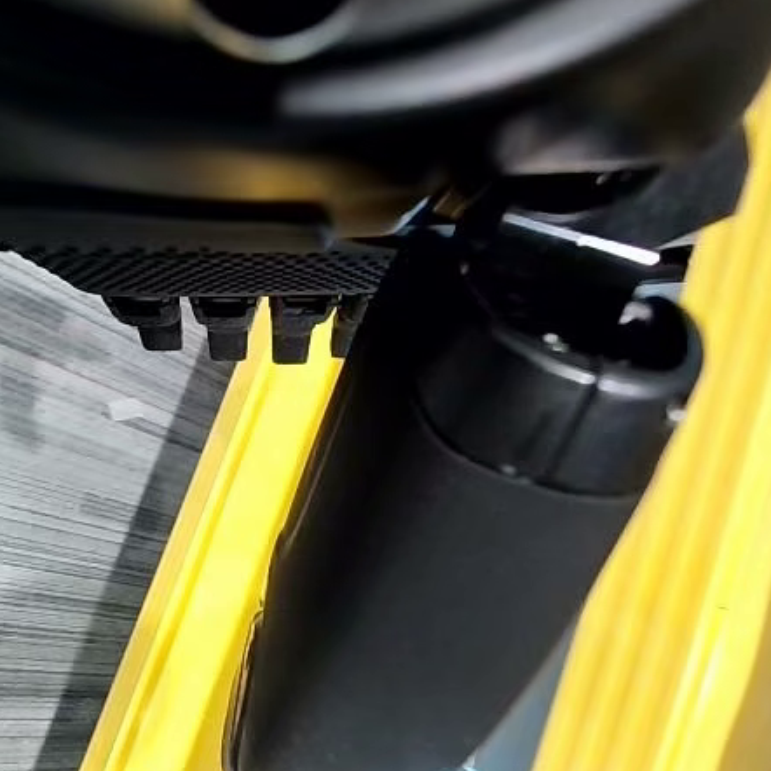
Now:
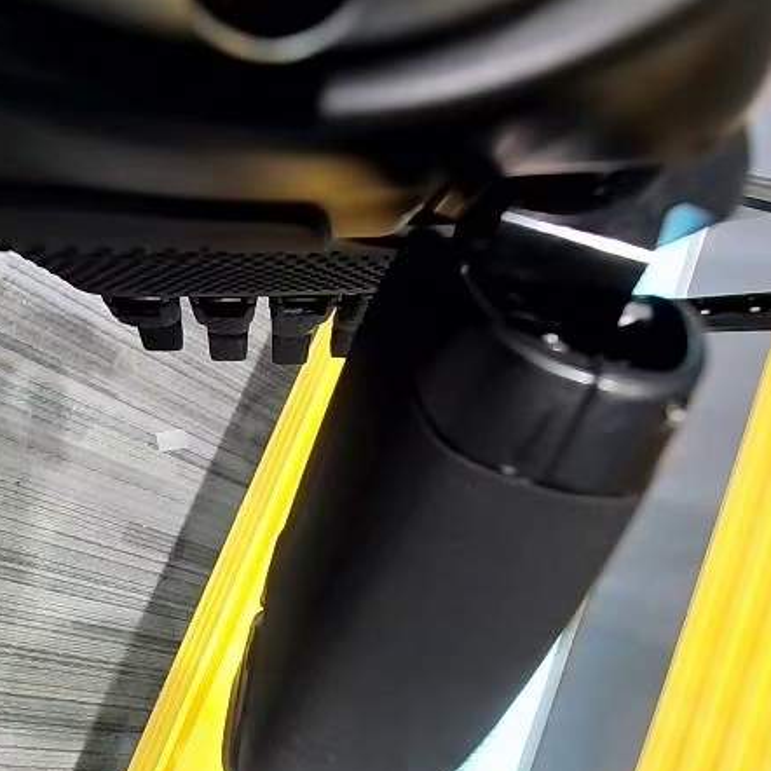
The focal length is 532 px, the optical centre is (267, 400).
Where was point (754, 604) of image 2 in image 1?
[667, 529]
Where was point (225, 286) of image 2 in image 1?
on the gripper
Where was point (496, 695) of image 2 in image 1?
on the gripper
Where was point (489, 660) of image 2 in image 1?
on the gripper
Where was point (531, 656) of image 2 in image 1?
on the gripper
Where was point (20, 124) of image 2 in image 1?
on the gripper
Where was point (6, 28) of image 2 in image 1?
on the gripper
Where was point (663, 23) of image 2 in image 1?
on the gripper
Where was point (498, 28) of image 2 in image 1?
on the gripper
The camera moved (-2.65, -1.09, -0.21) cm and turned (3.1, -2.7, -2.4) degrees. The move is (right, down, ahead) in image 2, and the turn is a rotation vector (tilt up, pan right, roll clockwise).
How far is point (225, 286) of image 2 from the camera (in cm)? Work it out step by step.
In image 1: it moves with the camera, so can't triangulate
Estimated depth ≈ 10.3 cm
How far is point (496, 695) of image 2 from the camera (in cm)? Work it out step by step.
In image 1: it moves with the camera, so can't triangulate
Estimated depth ≈ 9.4 cm
